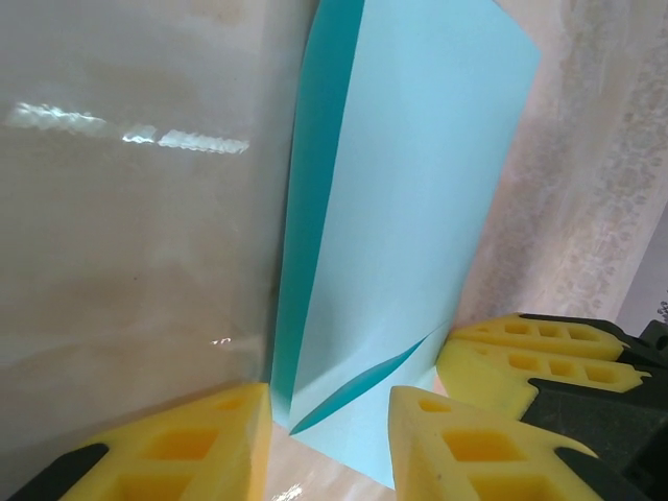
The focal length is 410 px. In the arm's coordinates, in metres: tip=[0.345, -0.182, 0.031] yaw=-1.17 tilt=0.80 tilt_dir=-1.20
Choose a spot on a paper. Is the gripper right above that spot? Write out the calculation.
Paper: pixel (413, 91)
Where the gripper would land: (308, 387)
Error right in the image: about 0.033 m
Error up in the image: about 0.064 m
Image right, in the arm's axes = (cos(yaw), sin(yaw)) = (cos(-1.17), sin(-1.17)) = (0.390, -0.921)
Image up, in the arm's axes = (-sin(yaw), cos(yaw)) = (0.921, 0.390)
Move = error right * image right + error up * image up = 0.033 * (0.390, -0.921) + 0.064 * (0.921, 0.390) = (0.072, -0.005) m
Target = tip + move = (0.345, -0.182) + (0.072, -0.005) = (0.417, -0.187) m
Length of the move = sqrt(0.072^2 + (-0.005)^2) = 0.072 m
Lined up (within 0.02 m)? 0.072 >= 0.02, so no
